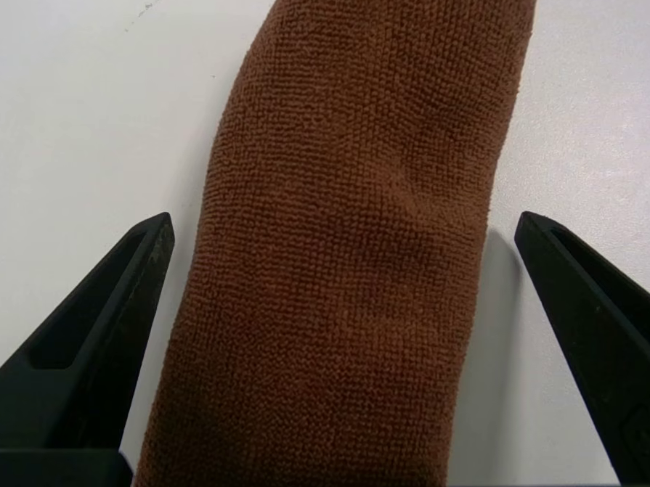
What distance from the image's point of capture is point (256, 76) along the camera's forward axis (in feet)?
0.346

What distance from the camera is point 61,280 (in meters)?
0.151

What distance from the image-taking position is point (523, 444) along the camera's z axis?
137 mm

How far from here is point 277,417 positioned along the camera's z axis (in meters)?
0.093

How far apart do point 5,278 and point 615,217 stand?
197mm

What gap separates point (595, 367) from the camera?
0.312 feet

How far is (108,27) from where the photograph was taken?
0.164 meters

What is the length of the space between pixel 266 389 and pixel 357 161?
0.050m

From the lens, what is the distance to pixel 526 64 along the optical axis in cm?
15.3

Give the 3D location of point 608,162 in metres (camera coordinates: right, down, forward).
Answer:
(0.088, -0.025, 0.148)

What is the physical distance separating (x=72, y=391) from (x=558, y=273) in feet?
0.326

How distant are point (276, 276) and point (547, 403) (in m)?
0.095

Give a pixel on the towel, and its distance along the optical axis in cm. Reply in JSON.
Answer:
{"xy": [354, 193], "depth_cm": 9.5}

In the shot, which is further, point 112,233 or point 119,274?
point 112,233

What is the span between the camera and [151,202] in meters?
0.153

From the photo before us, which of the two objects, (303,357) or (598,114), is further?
(598,114)

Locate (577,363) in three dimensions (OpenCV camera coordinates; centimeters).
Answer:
(5.4, 2.6, 10.2)

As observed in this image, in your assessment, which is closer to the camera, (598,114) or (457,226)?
(457,226)
